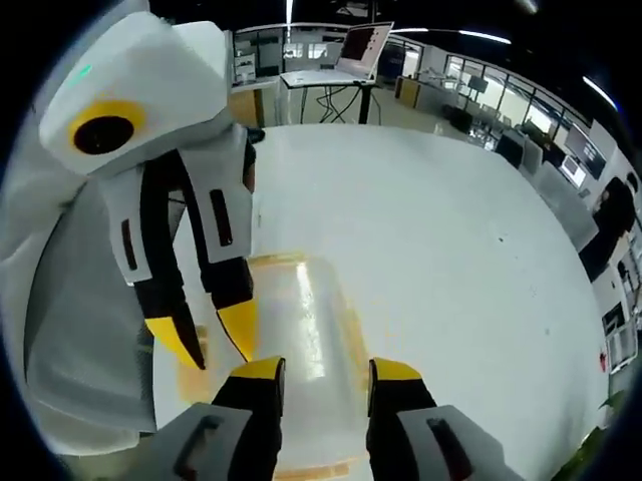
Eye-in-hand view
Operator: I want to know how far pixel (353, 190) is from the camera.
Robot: Approx. 35.0 centimeters
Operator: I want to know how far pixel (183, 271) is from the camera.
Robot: Approx. 24.4 centimeters
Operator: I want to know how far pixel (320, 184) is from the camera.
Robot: Approx. 35.6 centimeters
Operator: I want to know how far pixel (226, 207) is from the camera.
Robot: Approx. 8.7 centimeters
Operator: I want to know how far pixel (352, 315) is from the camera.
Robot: Approx. 22.5 centimeters
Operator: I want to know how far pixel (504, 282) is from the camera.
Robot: Approx. 25.4 centimeters
